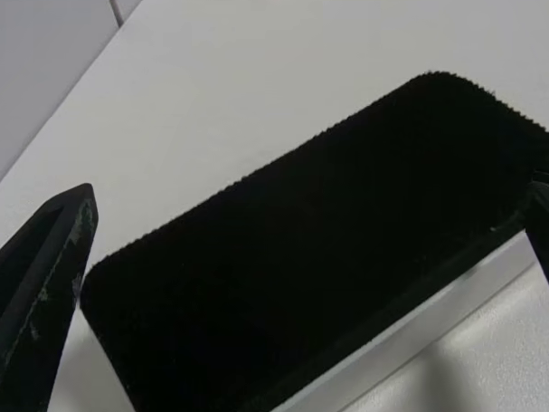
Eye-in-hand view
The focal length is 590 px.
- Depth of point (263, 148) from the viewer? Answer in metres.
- 0.203 metres.
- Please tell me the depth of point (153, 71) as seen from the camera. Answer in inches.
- 9.3 inches.
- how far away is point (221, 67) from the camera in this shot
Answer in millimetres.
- 235 millimetres.
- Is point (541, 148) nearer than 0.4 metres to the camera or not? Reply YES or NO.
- YES.
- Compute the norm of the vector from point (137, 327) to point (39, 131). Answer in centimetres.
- 12.3 centimetres.
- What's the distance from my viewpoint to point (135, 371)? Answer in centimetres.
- 12.4 centimetres.
